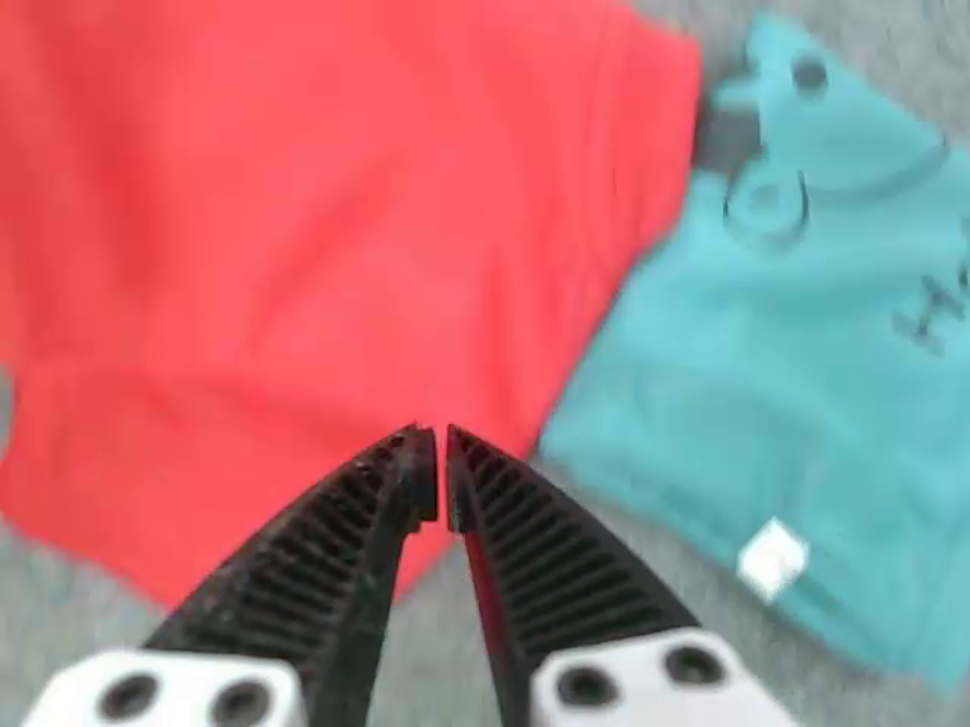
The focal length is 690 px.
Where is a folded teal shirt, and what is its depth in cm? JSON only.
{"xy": [788, 411], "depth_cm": 20.3}
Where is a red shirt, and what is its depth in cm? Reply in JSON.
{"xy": [303, 229], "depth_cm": 19.3}
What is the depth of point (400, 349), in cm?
20.4
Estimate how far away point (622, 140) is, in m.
0.205
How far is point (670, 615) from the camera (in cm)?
8.5
